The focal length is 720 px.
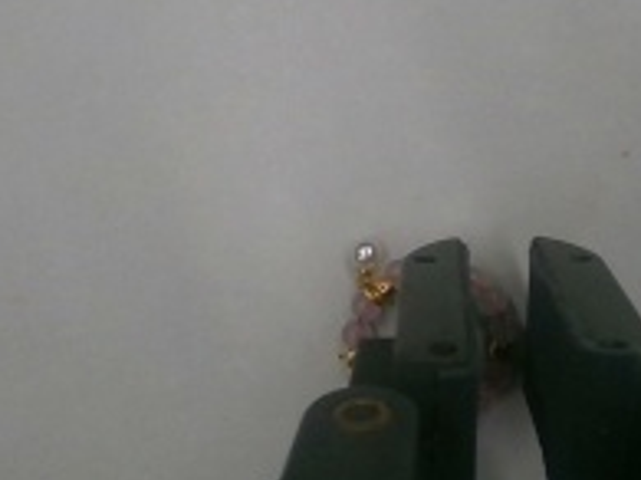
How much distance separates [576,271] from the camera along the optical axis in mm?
82

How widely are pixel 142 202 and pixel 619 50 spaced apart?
8.1 cm

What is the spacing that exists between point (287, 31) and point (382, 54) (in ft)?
0.053

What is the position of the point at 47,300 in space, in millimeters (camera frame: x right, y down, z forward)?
(-42, 10, 119)

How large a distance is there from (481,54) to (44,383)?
86 millimetres

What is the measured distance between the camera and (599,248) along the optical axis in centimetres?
10.8

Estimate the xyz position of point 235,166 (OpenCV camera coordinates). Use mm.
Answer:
(-13, -12, 117)

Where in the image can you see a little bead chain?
[369, 300]

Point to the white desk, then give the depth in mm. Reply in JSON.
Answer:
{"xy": [133, 106], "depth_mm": 121}

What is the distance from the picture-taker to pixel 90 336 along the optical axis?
117mm

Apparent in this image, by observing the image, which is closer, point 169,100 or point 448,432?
point 448,432

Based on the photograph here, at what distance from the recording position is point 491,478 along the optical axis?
0.349 feet

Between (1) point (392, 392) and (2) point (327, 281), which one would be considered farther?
(2) point (327, 281)

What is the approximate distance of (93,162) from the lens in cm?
12.1

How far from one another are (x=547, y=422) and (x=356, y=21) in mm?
71

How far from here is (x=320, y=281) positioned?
0.372 feet

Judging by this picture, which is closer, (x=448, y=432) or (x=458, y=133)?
(x=448, y=432)

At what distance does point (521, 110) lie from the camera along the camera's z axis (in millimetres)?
112

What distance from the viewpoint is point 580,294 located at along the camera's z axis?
77 millimetres
